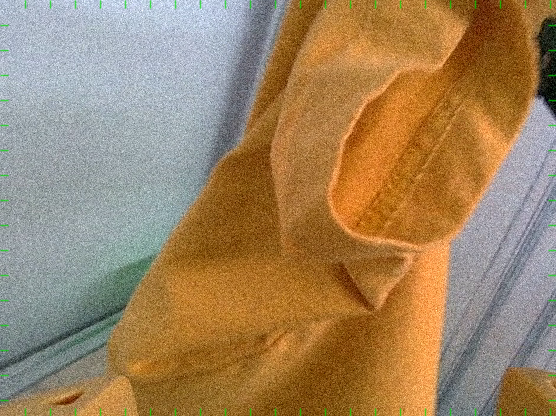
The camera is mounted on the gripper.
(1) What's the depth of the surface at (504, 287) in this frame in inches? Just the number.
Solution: 26.8
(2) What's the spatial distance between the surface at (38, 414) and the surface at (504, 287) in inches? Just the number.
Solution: 28.4
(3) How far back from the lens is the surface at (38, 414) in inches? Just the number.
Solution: 3.0
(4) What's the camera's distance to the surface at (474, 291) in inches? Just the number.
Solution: 27.7
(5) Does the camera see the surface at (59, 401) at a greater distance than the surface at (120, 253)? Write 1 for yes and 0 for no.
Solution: 0
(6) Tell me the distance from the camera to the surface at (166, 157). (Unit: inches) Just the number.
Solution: 29.8
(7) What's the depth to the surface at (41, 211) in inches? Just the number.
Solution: 23.4
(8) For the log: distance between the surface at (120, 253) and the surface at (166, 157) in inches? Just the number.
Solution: 6.8
